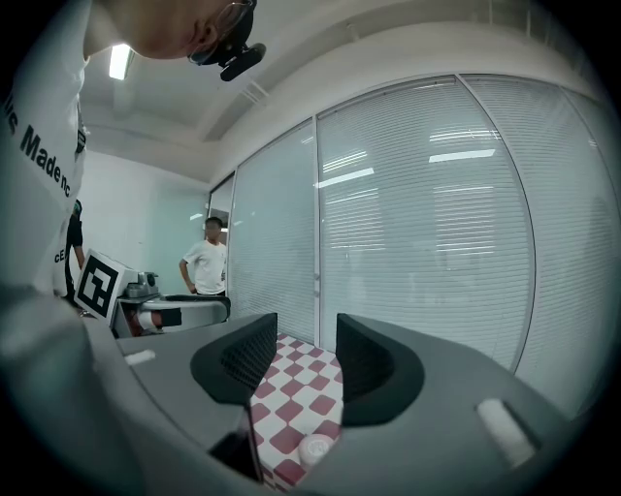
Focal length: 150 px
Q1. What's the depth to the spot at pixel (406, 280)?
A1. 0.562 m.

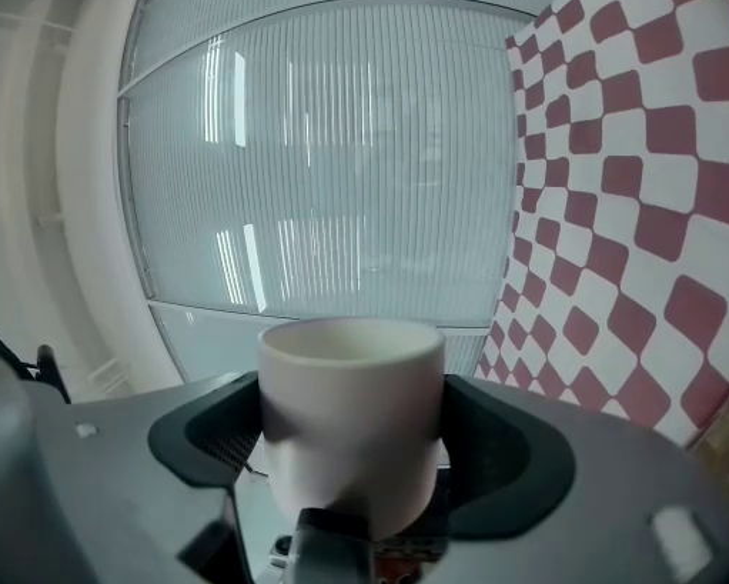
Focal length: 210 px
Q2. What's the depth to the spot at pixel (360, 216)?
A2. 0.610 m.

